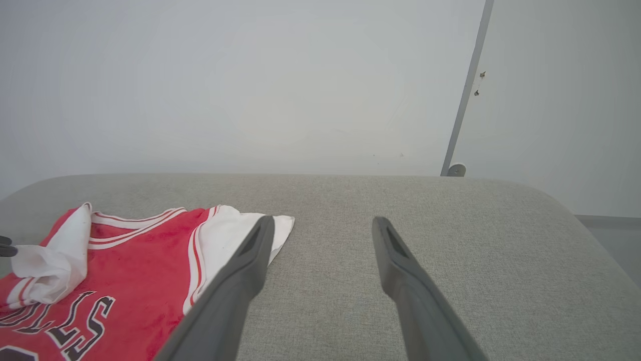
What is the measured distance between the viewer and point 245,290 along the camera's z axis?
7.7 centimetres

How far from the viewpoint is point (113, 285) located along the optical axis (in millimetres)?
262

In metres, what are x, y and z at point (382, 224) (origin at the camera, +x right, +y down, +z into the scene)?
(0.026, 0.019, 0.102)

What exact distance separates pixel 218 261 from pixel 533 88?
71.7 centimetres

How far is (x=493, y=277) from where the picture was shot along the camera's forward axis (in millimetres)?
265

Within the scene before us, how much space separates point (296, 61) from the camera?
0.501 meters

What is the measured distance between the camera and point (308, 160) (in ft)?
2.047

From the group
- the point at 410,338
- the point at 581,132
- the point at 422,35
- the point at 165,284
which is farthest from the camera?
the point at 581,132

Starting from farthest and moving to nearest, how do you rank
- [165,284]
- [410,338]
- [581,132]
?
[581,132], [165,284], [410,338]

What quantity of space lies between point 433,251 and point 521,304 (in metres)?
0.094

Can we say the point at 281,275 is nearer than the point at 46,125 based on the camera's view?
Yes

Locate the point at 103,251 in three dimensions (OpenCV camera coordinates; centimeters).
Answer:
(-27.1, 9.0, 30.3)

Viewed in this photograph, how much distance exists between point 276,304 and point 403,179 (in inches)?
11.75

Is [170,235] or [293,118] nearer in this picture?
[170,235]

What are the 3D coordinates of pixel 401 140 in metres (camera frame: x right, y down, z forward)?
(0.195, -0.093, 0.582)

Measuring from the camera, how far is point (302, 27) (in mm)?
469

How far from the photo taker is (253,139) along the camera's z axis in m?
0.600

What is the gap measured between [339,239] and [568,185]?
78.4cm

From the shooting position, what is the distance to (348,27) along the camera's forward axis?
0.466 metres

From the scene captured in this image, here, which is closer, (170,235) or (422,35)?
(170,235)

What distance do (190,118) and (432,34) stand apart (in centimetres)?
54.8

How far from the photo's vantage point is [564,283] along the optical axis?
0.851 feet

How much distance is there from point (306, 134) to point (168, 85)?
32.3cm
